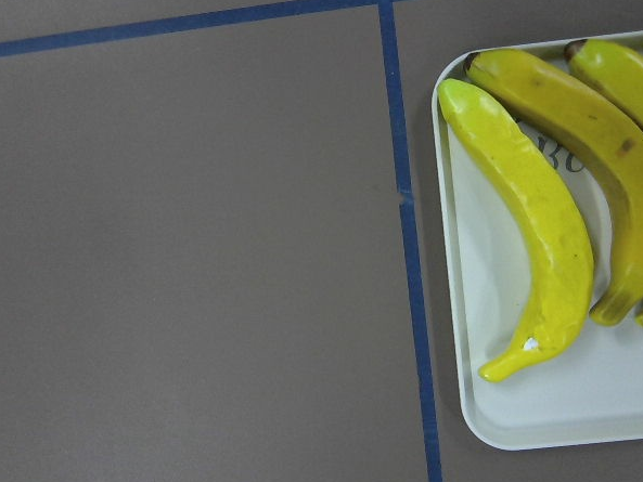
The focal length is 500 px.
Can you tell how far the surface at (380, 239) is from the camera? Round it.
35 cm
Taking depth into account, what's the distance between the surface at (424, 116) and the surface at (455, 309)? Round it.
13 cm
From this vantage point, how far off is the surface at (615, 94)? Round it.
31 cm
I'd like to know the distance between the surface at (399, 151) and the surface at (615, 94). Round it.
13 cm
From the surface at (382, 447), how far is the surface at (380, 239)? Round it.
15 cm
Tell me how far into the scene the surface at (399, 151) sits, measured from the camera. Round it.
34 cm
